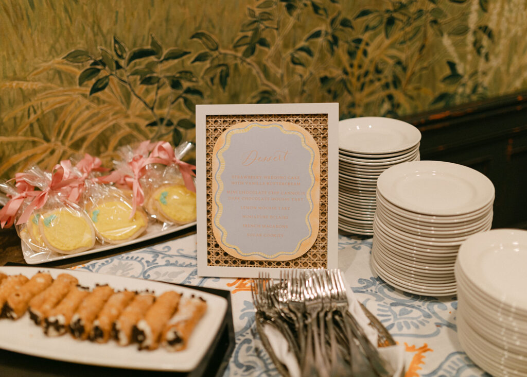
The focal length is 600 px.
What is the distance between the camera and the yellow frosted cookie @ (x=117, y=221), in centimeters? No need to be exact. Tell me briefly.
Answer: Maybe 98 cm.
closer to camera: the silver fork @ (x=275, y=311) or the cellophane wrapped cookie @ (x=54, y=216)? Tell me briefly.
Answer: Pretty sure it's the silver fork.
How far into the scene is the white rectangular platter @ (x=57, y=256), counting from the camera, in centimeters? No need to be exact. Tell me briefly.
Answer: I'd say 94 cm.
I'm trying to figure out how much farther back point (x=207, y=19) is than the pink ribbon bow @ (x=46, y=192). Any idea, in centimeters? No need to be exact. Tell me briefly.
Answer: It's 17 cm deeper.
